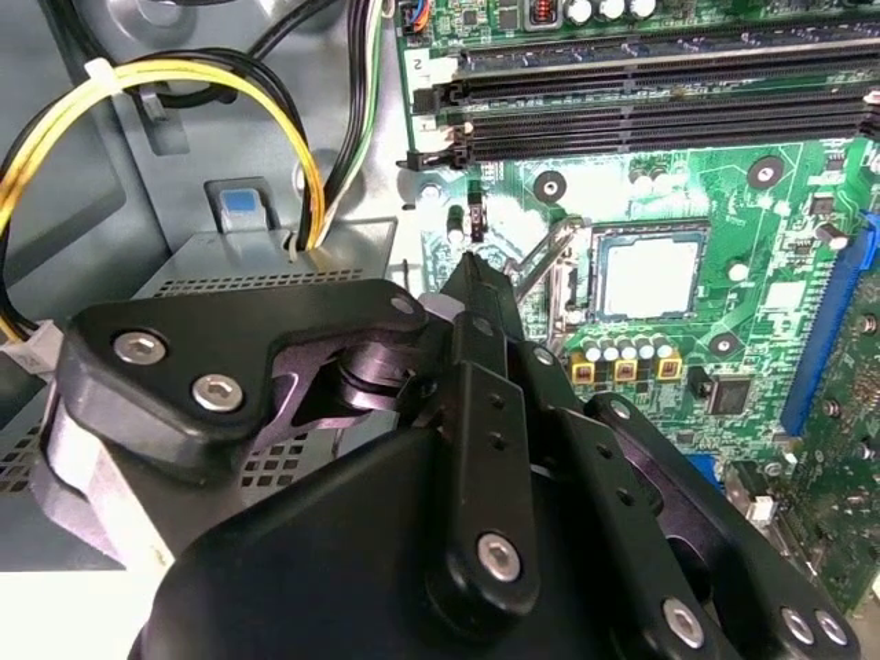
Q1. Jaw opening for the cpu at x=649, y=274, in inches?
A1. 1.5 in

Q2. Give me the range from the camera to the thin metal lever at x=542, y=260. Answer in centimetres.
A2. 21.3 cm

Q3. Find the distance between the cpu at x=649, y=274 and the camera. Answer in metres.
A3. 0.209 m

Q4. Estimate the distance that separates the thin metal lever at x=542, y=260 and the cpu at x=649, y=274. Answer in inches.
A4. 1.6 in

